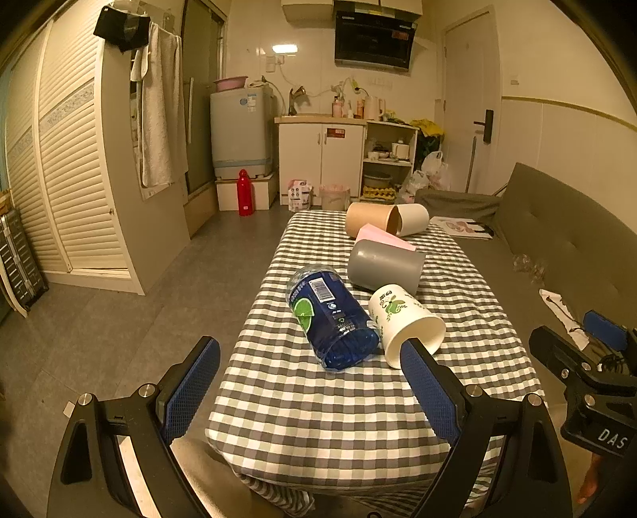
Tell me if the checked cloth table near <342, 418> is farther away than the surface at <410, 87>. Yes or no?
no
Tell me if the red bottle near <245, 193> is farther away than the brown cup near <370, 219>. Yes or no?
yes
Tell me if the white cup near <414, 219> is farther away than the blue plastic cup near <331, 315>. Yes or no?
yes
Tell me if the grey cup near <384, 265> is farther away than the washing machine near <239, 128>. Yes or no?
no
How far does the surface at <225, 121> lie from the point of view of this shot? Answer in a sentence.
The camera is separated from the surface at <225, 121> by 1626 mm.
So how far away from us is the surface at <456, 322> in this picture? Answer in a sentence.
The surface at <456, 322> is at a depth of 298 mm.
